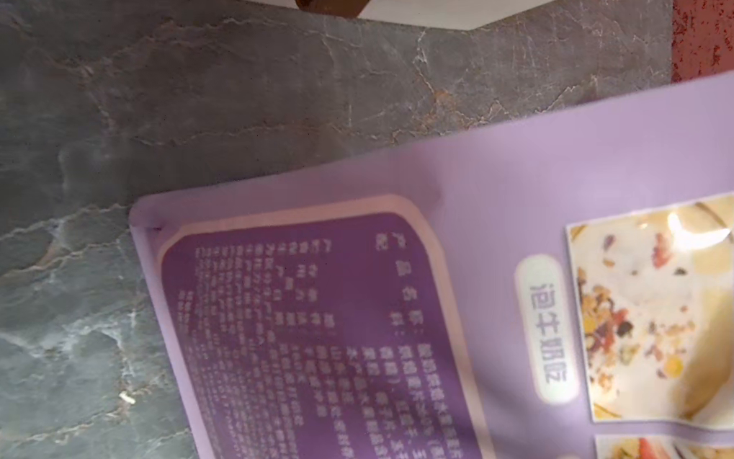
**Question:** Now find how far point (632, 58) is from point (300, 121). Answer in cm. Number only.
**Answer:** 35.1

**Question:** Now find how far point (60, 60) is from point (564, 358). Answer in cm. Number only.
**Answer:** 16.4

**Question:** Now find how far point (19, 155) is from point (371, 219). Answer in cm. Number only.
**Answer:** 11.7

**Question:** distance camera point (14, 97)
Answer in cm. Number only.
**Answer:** 16.3

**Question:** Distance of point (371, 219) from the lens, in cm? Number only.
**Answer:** 9.7

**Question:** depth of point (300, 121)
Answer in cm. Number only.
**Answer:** 21.5

